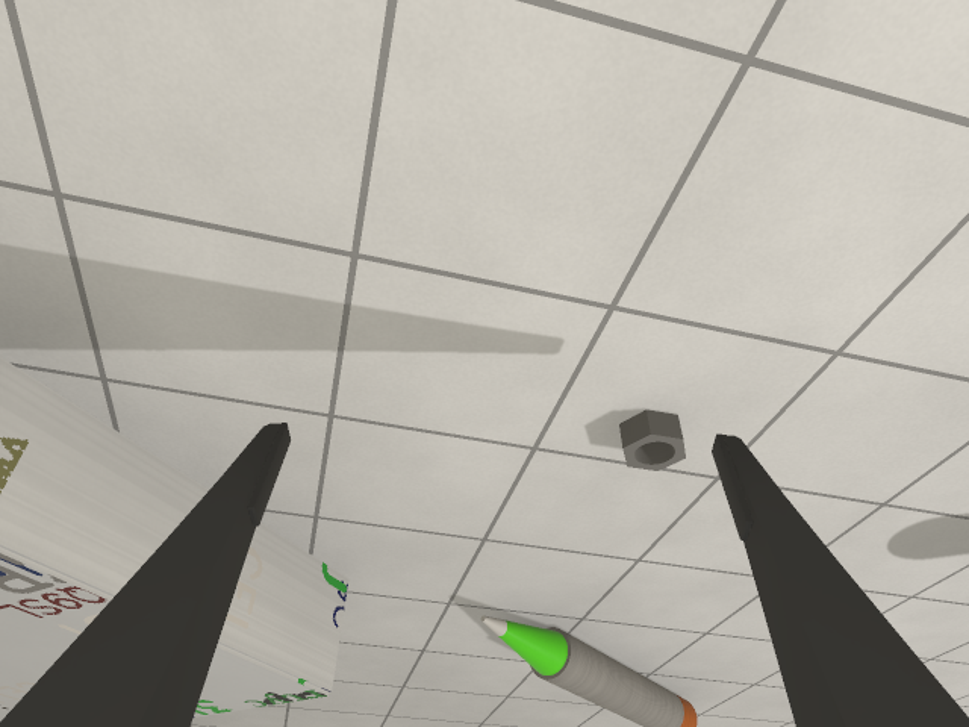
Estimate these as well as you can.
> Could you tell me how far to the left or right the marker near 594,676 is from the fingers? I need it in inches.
right by 1.4 in
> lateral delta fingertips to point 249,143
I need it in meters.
left by 0.038 m
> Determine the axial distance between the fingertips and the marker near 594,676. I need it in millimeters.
approximately 42 mm
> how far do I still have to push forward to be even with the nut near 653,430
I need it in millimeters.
approximately 22 mm
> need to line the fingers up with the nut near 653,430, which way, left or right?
right
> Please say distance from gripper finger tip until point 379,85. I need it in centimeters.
approximately 5.8 cm
